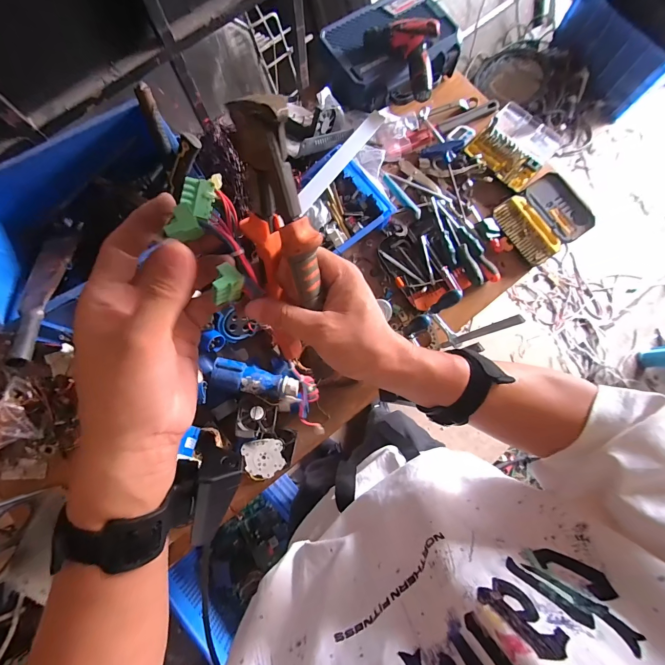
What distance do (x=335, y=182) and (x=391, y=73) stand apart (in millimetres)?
339

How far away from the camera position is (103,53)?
760 mm

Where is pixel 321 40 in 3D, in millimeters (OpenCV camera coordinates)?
(-30, -786, 898)

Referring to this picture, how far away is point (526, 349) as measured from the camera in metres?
1.60

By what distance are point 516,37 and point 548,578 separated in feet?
8.83

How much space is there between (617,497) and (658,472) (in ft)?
0.11

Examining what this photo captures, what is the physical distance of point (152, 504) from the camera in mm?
200

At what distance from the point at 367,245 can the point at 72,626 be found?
835 mm

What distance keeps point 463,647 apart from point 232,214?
12.51 inches

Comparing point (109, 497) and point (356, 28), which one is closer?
point (109, 497)

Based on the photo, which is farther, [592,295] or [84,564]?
[592,295]

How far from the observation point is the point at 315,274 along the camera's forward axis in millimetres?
228

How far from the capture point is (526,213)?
89.7 centimetres

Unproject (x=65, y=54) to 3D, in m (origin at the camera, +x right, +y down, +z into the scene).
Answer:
(-0.588, -0.613, 0.735)

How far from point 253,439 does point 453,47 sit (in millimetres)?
1148

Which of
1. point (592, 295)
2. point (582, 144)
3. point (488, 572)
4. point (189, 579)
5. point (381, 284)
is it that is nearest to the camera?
point (488, 572)

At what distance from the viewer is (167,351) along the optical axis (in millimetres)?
185

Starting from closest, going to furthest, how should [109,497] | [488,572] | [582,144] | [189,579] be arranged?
[109,497], [488,572], [189,579], [582,144]

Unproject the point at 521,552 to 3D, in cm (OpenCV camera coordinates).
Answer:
(15.4, 18.0, 27.2)

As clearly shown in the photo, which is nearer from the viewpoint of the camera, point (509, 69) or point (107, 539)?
point (107, 539)

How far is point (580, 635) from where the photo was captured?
0.19 m

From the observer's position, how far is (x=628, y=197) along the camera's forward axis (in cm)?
195.9

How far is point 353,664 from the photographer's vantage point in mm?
242
